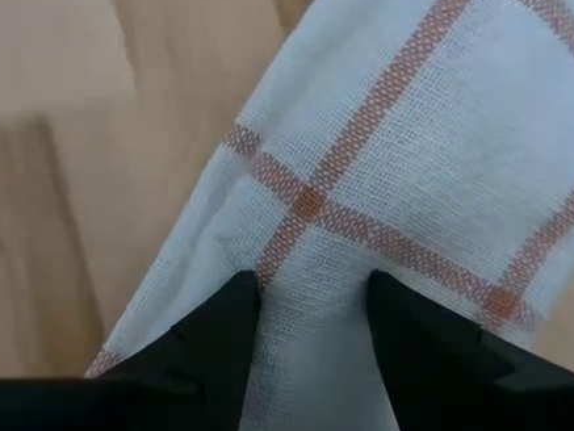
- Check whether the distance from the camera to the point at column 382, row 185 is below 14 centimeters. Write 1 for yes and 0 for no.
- 1
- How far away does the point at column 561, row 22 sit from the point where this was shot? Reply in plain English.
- The point at column 561, row 22 sits 12 centimeters from the camera.
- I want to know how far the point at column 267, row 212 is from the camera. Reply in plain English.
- The distance between the lens and the point at column 267, row 212 is 11 centimeters.
